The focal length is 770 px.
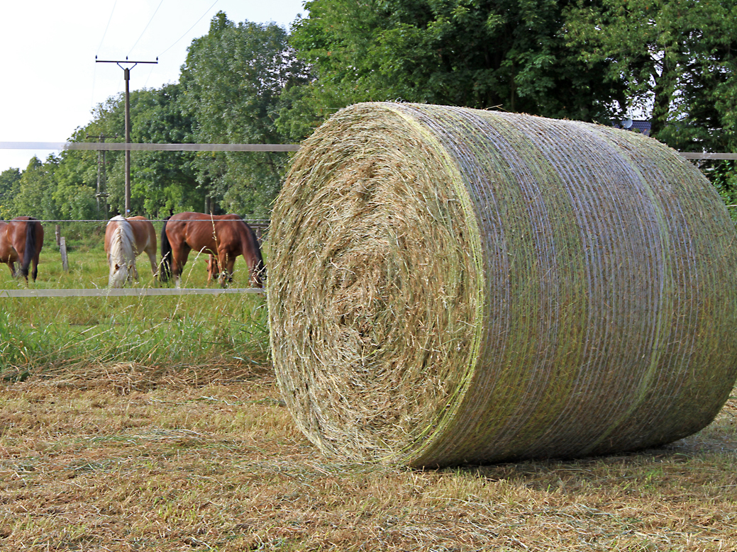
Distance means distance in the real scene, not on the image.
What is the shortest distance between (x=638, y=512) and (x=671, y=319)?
0.79 m

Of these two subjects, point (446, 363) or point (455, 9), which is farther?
point (455, 9)

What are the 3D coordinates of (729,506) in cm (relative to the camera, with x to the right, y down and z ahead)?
(126, 80, 272)

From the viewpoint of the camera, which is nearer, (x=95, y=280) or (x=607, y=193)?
(x=607, y=193)

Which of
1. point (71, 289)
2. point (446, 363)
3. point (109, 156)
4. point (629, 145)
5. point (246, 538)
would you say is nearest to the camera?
point (246, 538)

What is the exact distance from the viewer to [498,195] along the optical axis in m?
2.86

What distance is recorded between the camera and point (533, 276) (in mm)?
2785

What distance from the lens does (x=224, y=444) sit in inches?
139

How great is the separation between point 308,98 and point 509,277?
2263cm

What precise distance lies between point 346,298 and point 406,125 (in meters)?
0.89

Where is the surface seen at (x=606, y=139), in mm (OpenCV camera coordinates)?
(1080, -623, 3530)

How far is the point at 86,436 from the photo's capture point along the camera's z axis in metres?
3.69

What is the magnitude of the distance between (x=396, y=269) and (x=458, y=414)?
0.76 metres

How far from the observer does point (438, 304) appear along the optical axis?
307 cm

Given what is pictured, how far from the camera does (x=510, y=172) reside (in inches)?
117

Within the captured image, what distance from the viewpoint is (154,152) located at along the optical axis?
1662 inches

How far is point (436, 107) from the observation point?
10.9 ft

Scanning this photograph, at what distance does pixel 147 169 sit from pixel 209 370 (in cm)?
3800

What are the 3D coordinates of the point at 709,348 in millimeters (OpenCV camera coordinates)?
(1395, 299, 3187)

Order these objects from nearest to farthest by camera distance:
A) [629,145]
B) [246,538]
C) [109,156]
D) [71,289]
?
[246,538] → [629,145] → [71,289] → [109,156]

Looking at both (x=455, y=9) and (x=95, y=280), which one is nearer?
(x=95, y=280)

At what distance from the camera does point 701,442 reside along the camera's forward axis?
12.2 ft

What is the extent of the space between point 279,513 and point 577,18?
17575 mm
